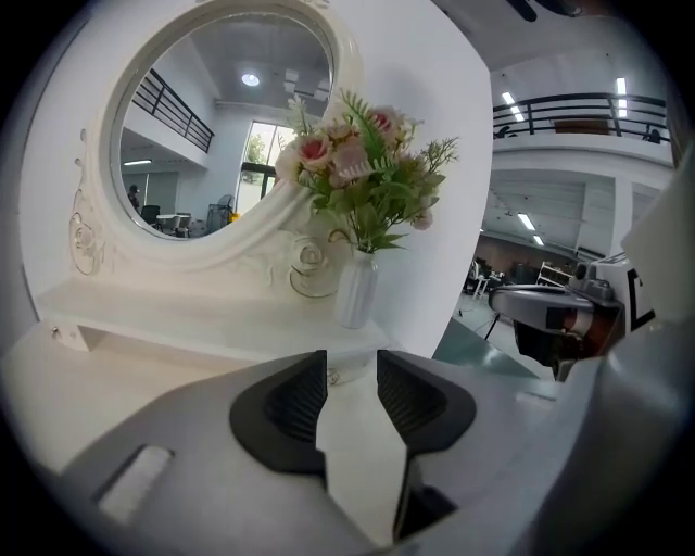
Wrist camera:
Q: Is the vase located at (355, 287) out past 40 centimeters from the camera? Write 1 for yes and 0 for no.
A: 0
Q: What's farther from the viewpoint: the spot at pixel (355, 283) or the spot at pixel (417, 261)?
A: the spot at pixel (417, 261)
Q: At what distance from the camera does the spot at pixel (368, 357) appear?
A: about 25.4 centimeters
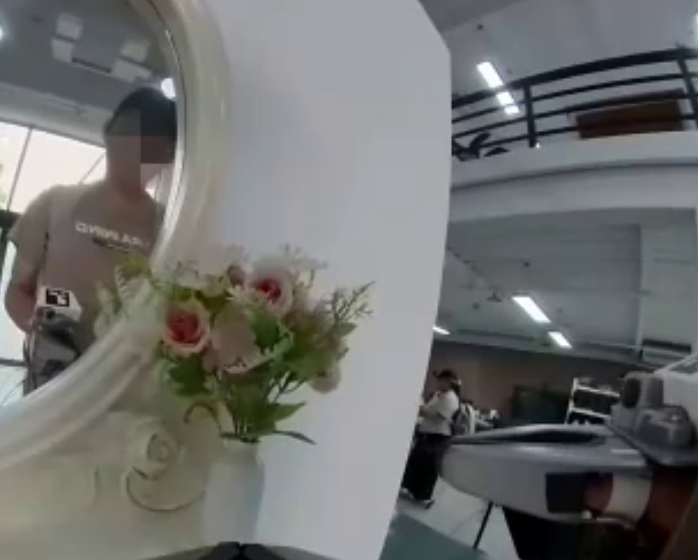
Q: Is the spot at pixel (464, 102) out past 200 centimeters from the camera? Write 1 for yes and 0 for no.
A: 1
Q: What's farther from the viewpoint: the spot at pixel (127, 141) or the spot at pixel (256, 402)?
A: the spot at pixel (127, 141)
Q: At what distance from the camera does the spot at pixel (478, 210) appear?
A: about 294.2 centimeters
